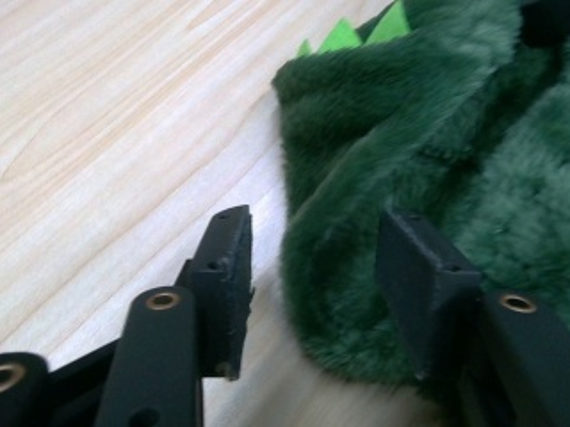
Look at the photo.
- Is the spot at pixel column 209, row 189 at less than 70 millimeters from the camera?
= nope
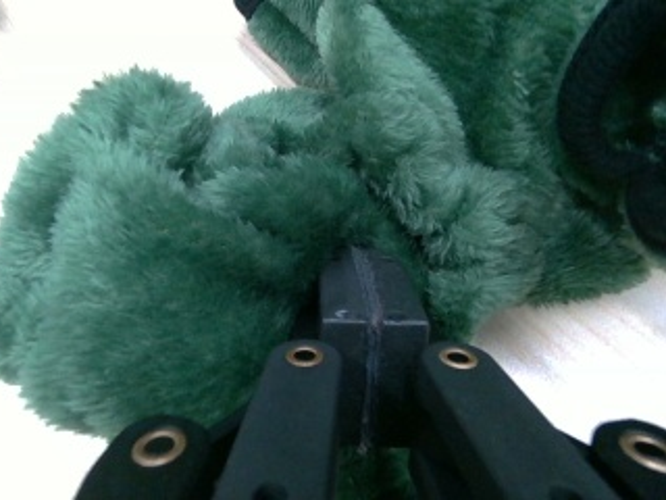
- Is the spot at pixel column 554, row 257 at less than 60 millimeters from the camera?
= nope
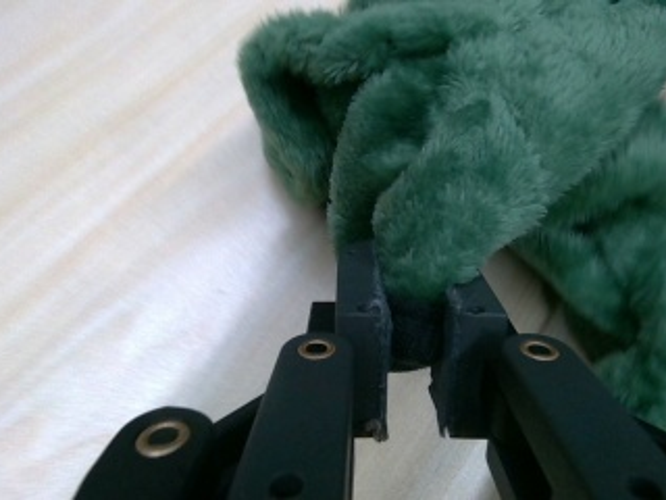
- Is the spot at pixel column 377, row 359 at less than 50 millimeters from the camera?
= nope
